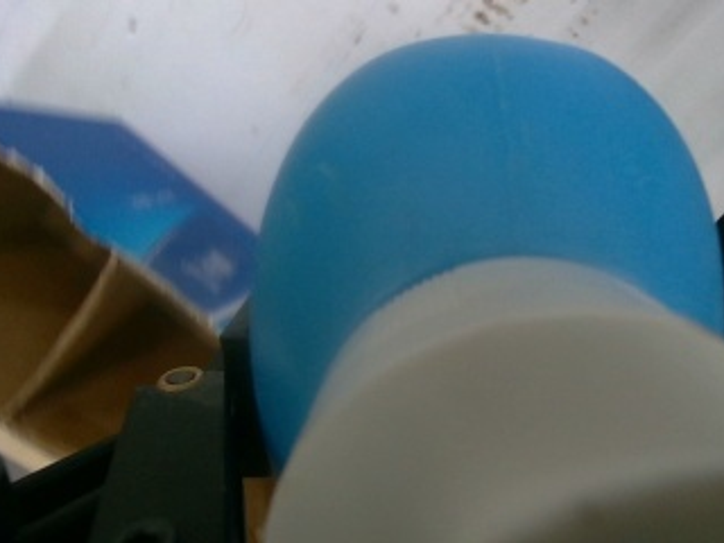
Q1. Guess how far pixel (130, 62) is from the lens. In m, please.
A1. The depth is 0.344 metres.

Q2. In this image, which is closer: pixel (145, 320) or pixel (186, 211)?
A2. Pixel (186, 211) is nearer the lens.

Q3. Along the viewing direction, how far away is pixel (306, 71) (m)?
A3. I'd estimate 0.342 metres.

